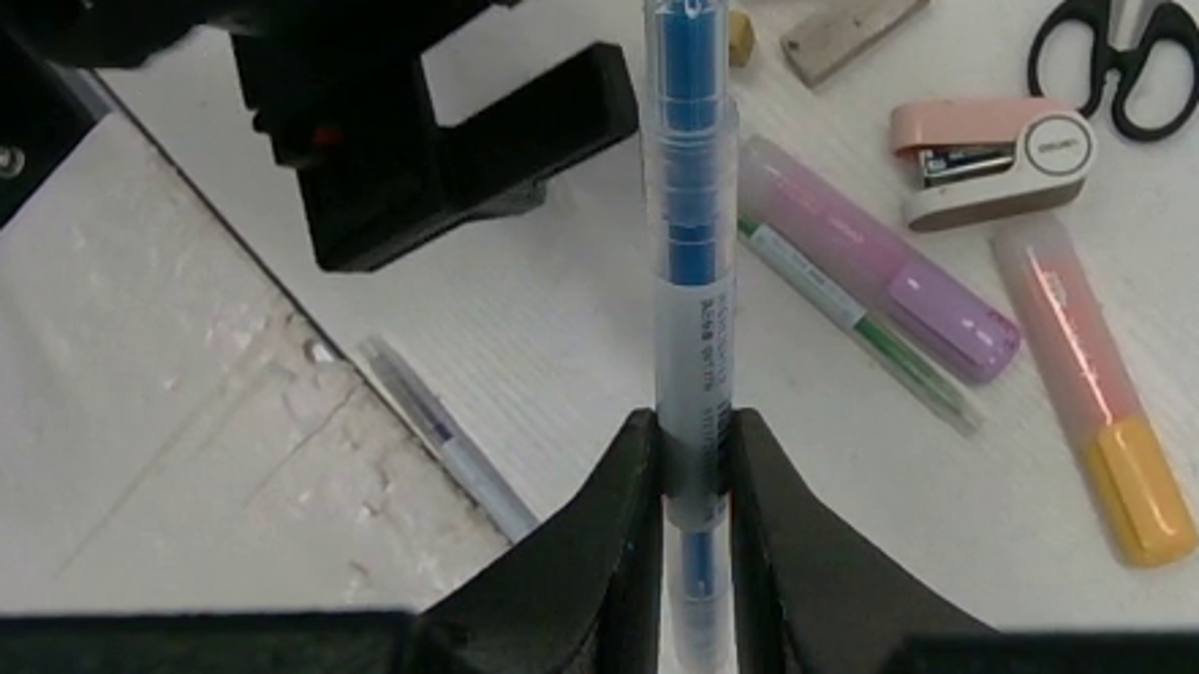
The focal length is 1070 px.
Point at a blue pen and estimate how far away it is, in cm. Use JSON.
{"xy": [689, 112], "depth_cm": 10.8}
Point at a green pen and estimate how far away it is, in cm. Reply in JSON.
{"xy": [773, 248], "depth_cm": 37.5}
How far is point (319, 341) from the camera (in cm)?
40.4
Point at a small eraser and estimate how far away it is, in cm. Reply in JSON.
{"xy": [827, 39], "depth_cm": 38.4}
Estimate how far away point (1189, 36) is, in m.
0.367
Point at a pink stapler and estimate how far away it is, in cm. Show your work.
Position in the image: (991, 156)
Opposite edges: (919, 168), (1092, 136)
Apparent size = √((1092 - 919)² + (168 - 136)²) = 176 px
Actual size ≈ 5.6 cm
Distance from the camera = focal length · actual size / apparent size = 1070 · 5.6 / 176 = 34.0 cm
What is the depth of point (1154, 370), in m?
0.350
